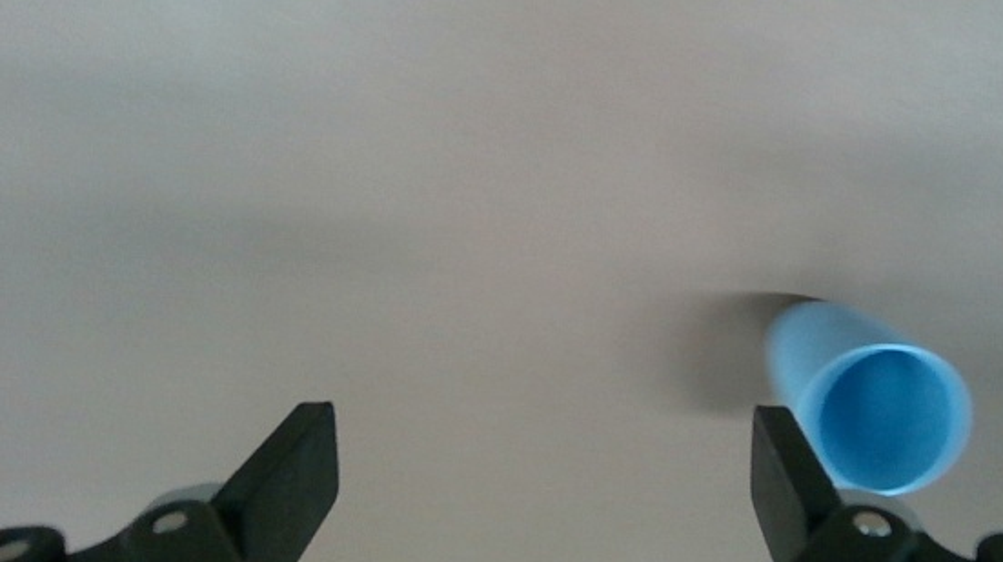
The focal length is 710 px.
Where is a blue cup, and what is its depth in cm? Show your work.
Pixel: (880, 404)
Endpoints: (813, 301), (931, 480)
Size in pixels = √((931 - 813)² + (480 - 301)²) = 214 px
Physical size ≈ 10.7 cm
Distance = focal length · physical size / size in pixels = 710 · 10.7 / 214 = 35.5 cm
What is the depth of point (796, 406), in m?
0.355
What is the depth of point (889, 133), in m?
0.411
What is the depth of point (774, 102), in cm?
40.7
